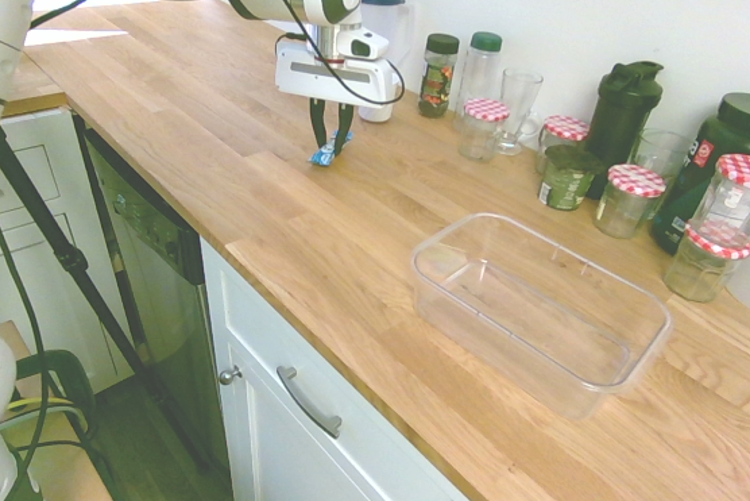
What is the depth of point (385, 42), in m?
0.82
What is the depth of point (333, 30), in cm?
79.0
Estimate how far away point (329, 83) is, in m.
0.86
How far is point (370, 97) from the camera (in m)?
0.84
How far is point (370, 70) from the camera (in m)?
0.82
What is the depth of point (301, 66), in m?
0.86
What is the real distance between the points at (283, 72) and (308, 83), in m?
0.05
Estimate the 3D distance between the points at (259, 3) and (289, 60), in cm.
15.2
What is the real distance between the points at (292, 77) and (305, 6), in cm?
18.9
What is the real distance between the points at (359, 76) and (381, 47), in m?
0.06
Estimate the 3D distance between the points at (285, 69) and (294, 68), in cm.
1.7
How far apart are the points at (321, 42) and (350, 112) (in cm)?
12.2
